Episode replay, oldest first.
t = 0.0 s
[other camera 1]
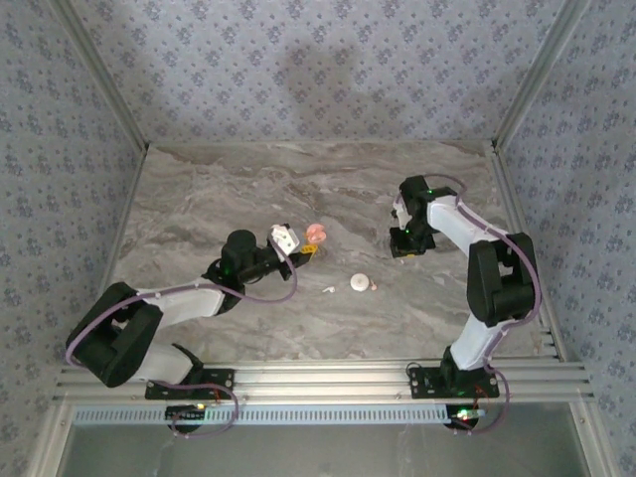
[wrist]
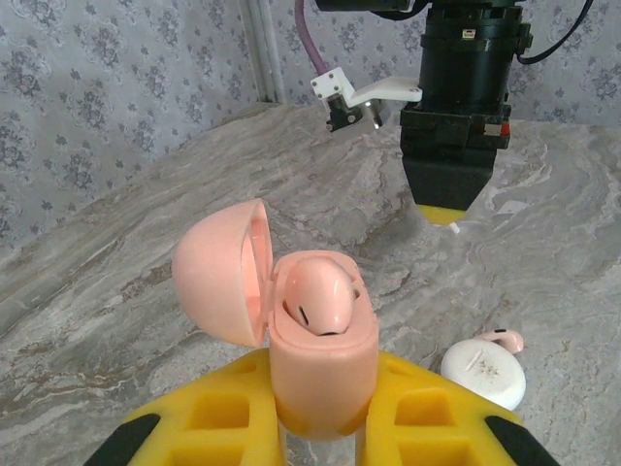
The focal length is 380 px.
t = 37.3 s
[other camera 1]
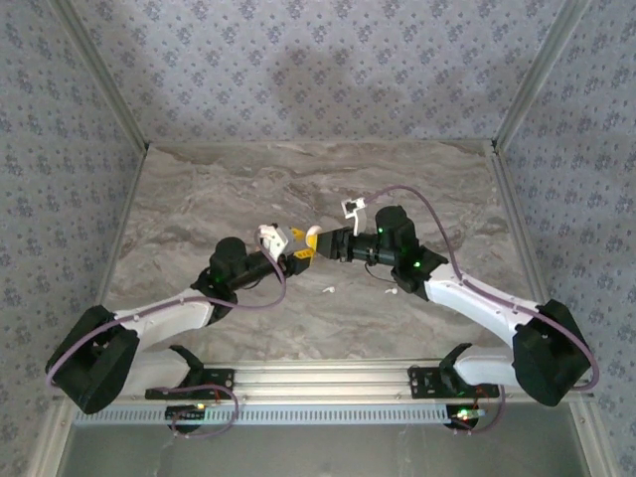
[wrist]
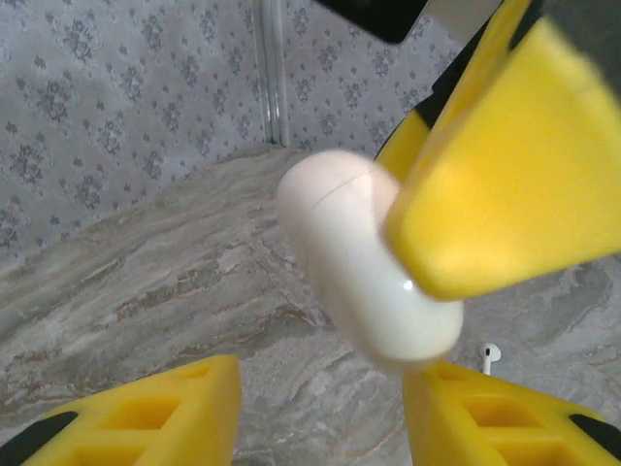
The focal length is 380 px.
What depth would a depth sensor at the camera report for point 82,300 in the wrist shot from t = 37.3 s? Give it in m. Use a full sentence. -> The z-distance from the camera to point 82,300 in the wrist shot from t = 37.3 s is 0.406 meters.
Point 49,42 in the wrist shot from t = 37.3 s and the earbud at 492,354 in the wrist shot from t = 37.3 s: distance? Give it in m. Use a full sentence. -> The actual distance between point 49,42 in the wrist shot from t = 37.3 s and the earbud at 492,354 in the wrist shot from t = 37.3 s is close to 0.605 meters.
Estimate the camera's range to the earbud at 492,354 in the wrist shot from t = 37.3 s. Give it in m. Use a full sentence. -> The earbud at 492,354 in the wrist shot from t = 37.3 s has a depth from the camera of 0.320 meters.
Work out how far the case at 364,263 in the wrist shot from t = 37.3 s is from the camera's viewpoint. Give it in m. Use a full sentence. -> From where the picture was taken, the case at 364,263 in the wrist shot from t = 37.3 s is about 0.060 meters away.
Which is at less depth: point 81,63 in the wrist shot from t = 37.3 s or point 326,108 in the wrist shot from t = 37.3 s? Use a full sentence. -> For point 81,63 in the wrist shot from t = 37.3 s versus point 326,108 in the wrist shot from t = 37.3 s, closer to the camera is point 81,63 in the wrist shot from t = 37.3 s.
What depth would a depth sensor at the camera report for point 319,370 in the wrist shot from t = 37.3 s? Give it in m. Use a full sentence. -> From where the picture was taken, point 319,370 in the wrist shot from t = 37.3 s is about 0.324 meters away.
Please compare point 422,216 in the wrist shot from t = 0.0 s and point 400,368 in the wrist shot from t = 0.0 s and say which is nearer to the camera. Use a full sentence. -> Of point 400,368 in the wrist shot from t = 0.0 s and point 422,216 in the wrist shot from t = 0.0 s, the one nearer the lens is point 400,368 in the wrist shot from t = 0.0 s.
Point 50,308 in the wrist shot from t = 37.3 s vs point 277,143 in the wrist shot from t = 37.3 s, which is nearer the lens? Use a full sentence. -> In the comparison between point 50,308 in the wrist shot from t = 37.3 s and point 277,143 in the wrist shot from t = 37.3 s, the closer to the camera is point 50,308 in the wrist shot from t = 37.3 s.
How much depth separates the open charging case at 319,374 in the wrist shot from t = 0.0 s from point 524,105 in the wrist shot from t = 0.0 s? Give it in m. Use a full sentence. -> Behind the open charging case at 319,374 in the wrist shot from t = 0.0 s, at a greater camera distance, sits point 524,105 in the wrist shot from t = 0.0 s, by 0.543 meters.
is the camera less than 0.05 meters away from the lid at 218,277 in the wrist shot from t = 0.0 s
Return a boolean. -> False
